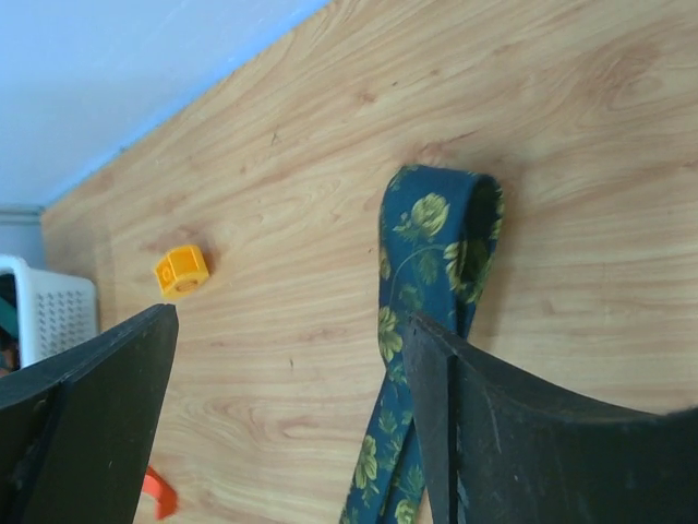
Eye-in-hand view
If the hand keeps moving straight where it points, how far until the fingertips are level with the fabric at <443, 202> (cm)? 11.0
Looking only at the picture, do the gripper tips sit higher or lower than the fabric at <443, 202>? lower
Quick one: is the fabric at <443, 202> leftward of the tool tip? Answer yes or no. no
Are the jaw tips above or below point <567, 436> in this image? above
